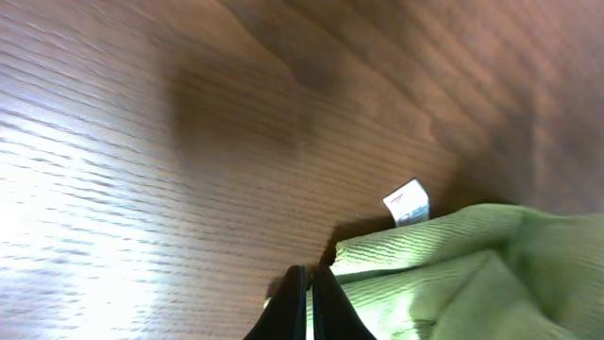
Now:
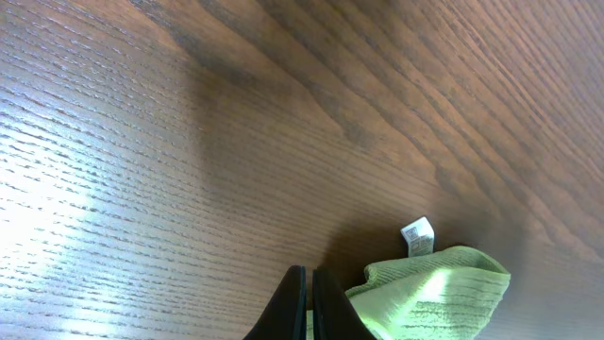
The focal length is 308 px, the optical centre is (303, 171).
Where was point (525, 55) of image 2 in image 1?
out of view
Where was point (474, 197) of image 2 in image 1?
[483, 156]
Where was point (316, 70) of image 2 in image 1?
out of view
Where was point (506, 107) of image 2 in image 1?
[524, 34]
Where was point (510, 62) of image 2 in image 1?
out of view
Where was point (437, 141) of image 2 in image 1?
[431, 83]
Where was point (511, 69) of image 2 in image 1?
out of view
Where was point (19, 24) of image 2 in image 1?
out of view
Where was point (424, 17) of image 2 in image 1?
out of view
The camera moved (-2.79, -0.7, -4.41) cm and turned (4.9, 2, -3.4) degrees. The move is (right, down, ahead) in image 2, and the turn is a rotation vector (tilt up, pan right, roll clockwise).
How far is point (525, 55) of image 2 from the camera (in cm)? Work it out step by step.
In image 1: out of view, so can't triangulate
Depth ≈ 21.2 cm
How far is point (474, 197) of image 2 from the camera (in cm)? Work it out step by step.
In image 1: (483, 156)
Lens distortion: small
Without the rotation = (483, 156) rotated by (-4.9, -2, 3.4) degrees = (469, 193)
Disparity in x = 469 − 474 = -5 px, too small to triangulate
Depth ≈ 23.4 cm
